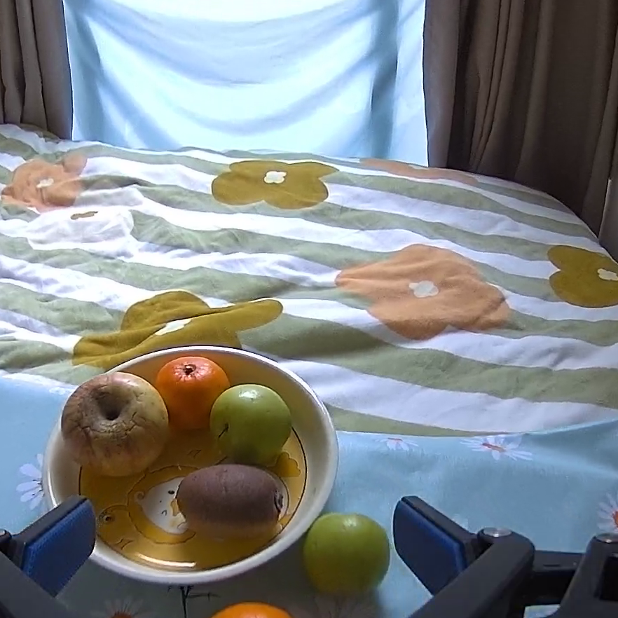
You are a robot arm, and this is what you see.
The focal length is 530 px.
**Question:** Which side of the kiwi would I tap, right or left as seen in the image, to move it farther from the wrinkled apple at (113, 426)?
**Answer:** Left.

**Question:** To make the wrinkled apple at (113, 426) bump the kiwi by a sideways shove, should the shove go leftward or rightward, as the camera sees it?
**Answer:** Rightward.

